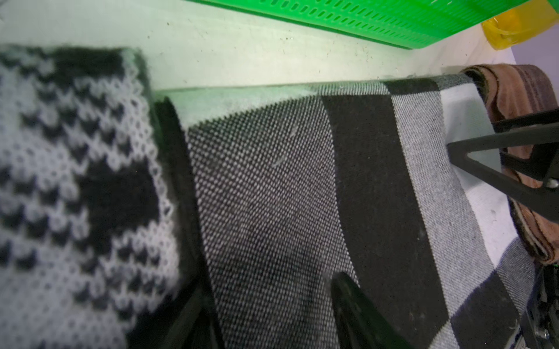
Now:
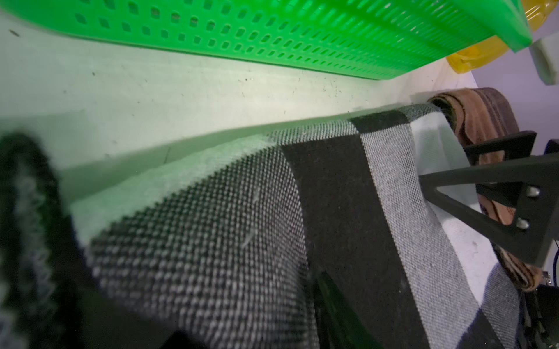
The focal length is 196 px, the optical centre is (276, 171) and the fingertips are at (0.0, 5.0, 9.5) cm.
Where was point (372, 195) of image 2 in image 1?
[398, 152]
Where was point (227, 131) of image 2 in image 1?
[270, 82]
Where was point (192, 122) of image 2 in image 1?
[242, 71]
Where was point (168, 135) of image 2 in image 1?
[224, 81]
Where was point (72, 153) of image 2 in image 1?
[157, 83]
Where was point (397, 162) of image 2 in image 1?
[424, 127]
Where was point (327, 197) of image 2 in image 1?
[359, 146]
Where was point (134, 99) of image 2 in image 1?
[198, 47]
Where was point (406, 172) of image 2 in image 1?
[430, 137]
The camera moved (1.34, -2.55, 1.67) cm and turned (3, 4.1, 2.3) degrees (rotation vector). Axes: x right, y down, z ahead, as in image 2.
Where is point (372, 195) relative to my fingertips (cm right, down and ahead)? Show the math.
In image 1: (398, 152)
Lens distortion: small
Without the rotation = (398, 152) rotated by (-3, -4.1, -2.3) degrees = (378, 158)
Parallax in y = 158 - 195 = -37 px
Pixels from centre = 158 - 171 = -13 px
Depth = (focal length × move down - pixels from centre × move ahead) / parallax = (196 × (-2.55) - (-13) × 1.67) / (-37) = (-499.8 - (-21.71)) / (-37) = -478.09 / (-37) = 12.9 cm
Right of the camera ≈ 6.3 cm
Down from the camera ≈ 1.4 cm
From the fingertips = (right, down, depth) - fingertips = (6.3, 1.4, 12.9) - (0.0, 5.0, 9.5) = (6.3, -3.6, 3.4) cm
Would closing now pinch that exact spot? no
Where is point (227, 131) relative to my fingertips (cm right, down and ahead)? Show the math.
In image 1: (270, 82)
Lens distortion: small, but non-square pixels can throw off triangulation
Estimated depth ≈ 11.4 cm
Right of the camera = (x - centre x) × depth / focal length = (227 - 276) × 11.4 / 196 = -2.9 cm
Down from the camera = (y - centre y) × depth / focal length = (131 - 171) × 11.4 / 196 = -2.3 cm
From the fingertips = (right, down, depth) - fingertips = (-2.9, -2.3, 11.4) - (0.0, 5.0, 9.5) = (-2.9, -7.3, 1.9) cm
Would closing now pinch that exact spot? no
